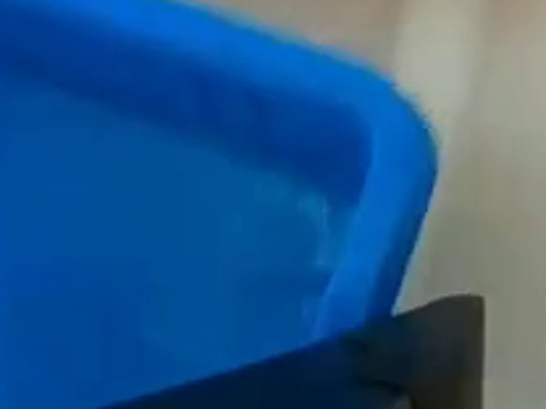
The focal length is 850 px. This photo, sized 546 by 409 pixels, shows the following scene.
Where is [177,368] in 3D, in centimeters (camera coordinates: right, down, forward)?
(-1.7, 3.0, 16.7)

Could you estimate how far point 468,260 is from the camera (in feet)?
0.514

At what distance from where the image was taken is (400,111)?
0.337 ft

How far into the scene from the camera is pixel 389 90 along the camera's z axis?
0.103 meters

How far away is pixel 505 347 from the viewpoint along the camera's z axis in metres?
0.154

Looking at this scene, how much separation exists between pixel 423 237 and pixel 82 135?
0.068 metres

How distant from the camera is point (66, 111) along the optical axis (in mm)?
175

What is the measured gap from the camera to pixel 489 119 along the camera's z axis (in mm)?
156

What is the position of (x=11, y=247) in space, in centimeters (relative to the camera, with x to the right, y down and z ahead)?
(-4.8, 0.8, 17.7)

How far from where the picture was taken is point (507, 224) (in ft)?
0.507

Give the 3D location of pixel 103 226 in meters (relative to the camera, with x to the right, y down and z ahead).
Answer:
(-0.030, 0.004, 0.172)

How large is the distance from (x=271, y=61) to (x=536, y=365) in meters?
0.082

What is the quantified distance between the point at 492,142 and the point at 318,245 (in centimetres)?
3.7

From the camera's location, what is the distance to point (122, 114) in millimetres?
170

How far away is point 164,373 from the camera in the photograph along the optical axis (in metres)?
0.168
